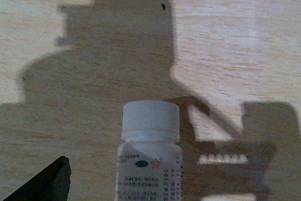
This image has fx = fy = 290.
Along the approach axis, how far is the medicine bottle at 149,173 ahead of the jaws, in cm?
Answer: About 1.1 centimeters.
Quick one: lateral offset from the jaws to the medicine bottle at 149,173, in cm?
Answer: 1.3 centimeters to the left.
